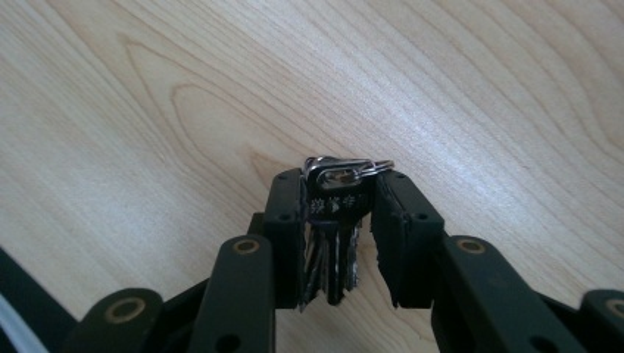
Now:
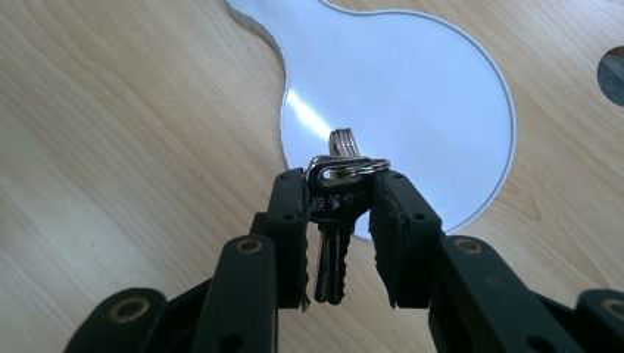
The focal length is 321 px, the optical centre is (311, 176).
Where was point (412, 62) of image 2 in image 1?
out of view
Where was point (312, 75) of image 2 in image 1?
out of view
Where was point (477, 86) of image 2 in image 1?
out of view
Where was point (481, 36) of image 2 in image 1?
out of view
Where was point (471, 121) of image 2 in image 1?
out of view
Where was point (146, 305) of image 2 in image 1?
on the gripper
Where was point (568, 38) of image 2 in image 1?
out of view
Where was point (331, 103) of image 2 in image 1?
out of view
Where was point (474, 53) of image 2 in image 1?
out of view
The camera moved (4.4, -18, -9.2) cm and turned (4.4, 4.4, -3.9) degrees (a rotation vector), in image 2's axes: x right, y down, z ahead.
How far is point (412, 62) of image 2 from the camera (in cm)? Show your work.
Match in image 1: out of view, so can't triangulate
Depth ~ 23.4 cm
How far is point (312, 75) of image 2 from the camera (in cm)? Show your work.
Match in image 1: out of view, so can't triangulate
Depth ~ 22.9 cm
